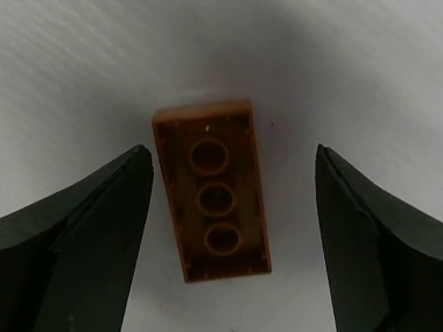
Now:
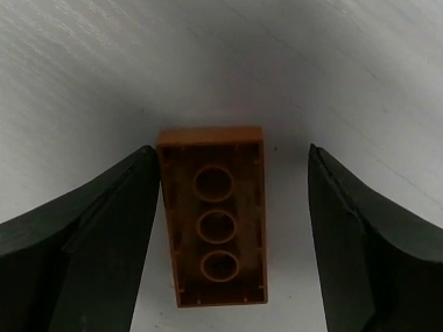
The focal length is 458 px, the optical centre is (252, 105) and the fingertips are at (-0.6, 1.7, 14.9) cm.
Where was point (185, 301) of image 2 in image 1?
[192, 276]
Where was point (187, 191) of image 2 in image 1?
[184, 166]
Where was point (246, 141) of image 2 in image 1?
[236, 112]
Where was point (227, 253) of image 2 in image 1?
[229, 225]
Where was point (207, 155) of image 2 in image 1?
[201, 128]
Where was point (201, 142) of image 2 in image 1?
[194, 116]
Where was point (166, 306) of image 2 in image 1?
[171, 285]
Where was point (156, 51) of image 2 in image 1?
[156, 32]
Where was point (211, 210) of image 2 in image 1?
[209, 183]
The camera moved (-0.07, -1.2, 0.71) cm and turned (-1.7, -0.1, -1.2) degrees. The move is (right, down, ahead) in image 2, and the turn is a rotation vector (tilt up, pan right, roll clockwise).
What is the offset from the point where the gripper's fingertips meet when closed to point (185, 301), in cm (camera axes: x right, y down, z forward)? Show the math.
Same point in image 1: (192, 276)
Lens distortion: small
Without the rotation = (192, 276) rotated by (1.7, 0.1, 1.2) degrees = (190, 259)
Shift in y = 259 - 301 = -42 px
Pixels from centre = 259 - 105 = 154 px
Depth = (focal length * move down - pixels from centre * move ahead) / shift = (458 * (-1.2) - 154 * 0.71) / (-42) = (-549.6 - 109.34) / (-42) = -658.94 / (-42) = 15.7 cm
Right of the camera = (x - centre x) * depth / focal length = (185 - 252) * 15.7 / 458 = -2.3 cm
Down from the camera = (y - centre y) * depth / focal length = (301 - 105) * 15.7 / 458 = 6.7 cm
Offset = (right, down, depth) - fingertips = (-2.3, 6.7, 15.7) - (-0.6, 1.7, 14.9) = (-1.7, 5.0, 0.8) cm
If I closed now, would that point be between the fingertips? no
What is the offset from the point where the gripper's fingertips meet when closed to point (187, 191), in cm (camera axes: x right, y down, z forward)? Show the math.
Same point in image 1: (184, 166)
Lens distortion: small
Without the rotation = (184, 166) rotated by (1.7, 0.1, 1.2) degrees = (184, 151)
Shift in y = 151 - 191 = -40 px
Pixels from centre = 151 - 105 = 46 px
Depth = (focal length * move down - pixels from centre * move ahead) / shift = (458 * (-1.2) - 46 * 0.71) / (-40) = (-549.6 - 32.66) / (-40) = -582.26 / (-40) = 14.6 cm
Right of the camera = (x - centre x) * depth / focal length = (187 - 252) * 14.6 / 458 = -2.1 cm
Down from the camera = (y - centre y) * depth / focal length = (191 - 105) * 14.6 / 458 = 2.7 cm
Offset = (right, down, depth) - fingertips = (-2.1, 2.7, 14.6) - (-0.6, 1.7, 14.9) = (-1.5, 1.0, -0.3) cm
If I closed now, would that point be between the fingertips? yes
